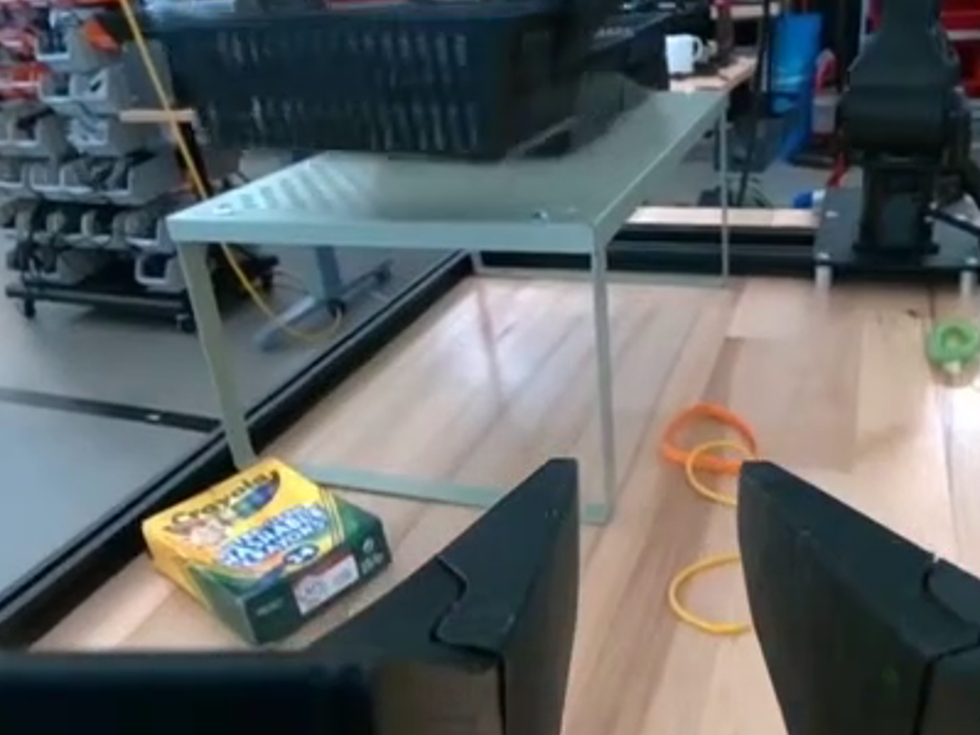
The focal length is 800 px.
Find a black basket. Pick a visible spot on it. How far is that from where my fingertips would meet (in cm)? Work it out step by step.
Where the fingertips would meet: at (665, 503), depth: about 11.0 cm
Black basket: at (418, 77), depth: about 30.0 cm
Forward = object depth - fingertip depth = 30.0 - 11.0 = 19.0 cm
Right of the fingertips: about -7.5 cm
Down from the fingertips: about -12.7 cm
Straight-line distance = sqrt(forward^2 + right^2 + down^2) = sqrt(19.0^2 + (-7.5)^2 + (-12.7)^2) = 24.1 cm
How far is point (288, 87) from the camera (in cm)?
32.4
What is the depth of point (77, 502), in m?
1.904
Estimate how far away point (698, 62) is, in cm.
213.1
